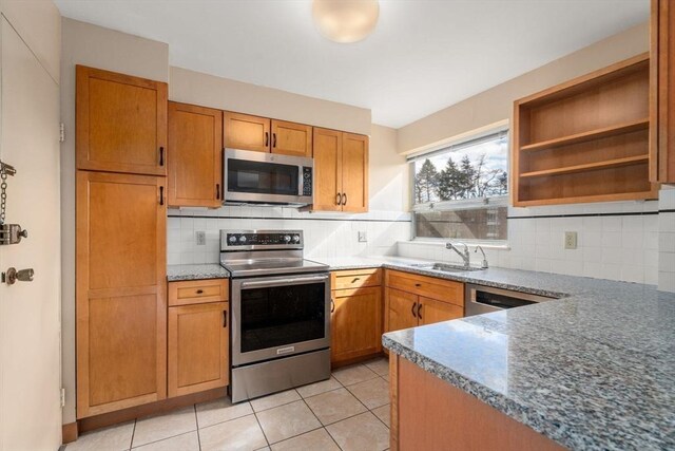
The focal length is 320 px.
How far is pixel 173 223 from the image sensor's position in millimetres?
2553

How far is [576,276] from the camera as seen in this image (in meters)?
2.12

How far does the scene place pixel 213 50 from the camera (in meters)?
2.18

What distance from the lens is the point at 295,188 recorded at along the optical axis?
268 cm

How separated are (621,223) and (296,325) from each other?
221 cm

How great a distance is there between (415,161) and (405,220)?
69cm

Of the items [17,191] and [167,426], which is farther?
[167,426]

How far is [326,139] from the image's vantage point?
9.55 ft

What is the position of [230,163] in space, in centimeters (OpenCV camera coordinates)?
(-81, -47, 243)

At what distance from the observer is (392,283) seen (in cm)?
275

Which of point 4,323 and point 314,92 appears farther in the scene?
point 314,92

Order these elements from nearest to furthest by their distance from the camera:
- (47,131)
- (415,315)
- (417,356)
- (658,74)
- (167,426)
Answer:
(417,356), (658,74), (47,131), (167,426), (415,315)

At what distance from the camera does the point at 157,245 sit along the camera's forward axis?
2.02 m

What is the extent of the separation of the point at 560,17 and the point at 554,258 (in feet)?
4.89

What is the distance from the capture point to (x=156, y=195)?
2027mm

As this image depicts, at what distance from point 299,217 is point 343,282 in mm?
804

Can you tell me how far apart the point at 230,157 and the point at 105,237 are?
0.96m

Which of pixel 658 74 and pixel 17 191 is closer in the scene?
pixel 658 74

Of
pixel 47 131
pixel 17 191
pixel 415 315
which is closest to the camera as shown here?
pixel 17 191

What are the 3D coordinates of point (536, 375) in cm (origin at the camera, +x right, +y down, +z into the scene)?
(41, 31, 66)

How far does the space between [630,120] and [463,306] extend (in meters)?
1.40

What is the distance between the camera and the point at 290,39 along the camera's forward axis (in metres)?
2.04

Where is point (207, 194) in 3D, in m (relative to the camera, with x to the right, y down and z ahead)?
(-0.97, -0.23, 2.39)
